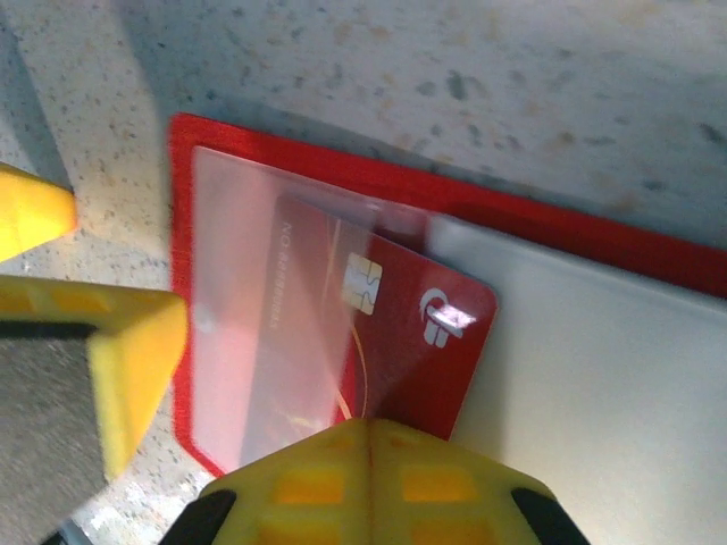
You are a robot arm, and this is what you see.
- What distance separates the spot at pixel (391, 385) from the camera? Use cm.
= 9.4
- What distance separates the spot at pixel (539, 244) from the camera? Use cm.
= 7.3
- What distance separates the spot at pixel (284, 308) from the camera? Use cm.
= 11.0
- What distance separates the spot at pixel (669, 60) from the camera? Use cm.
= 6.1
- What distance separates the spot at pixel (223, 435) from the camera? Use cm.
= 13.9
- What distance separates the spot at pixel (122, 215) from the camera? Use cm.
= 15.0
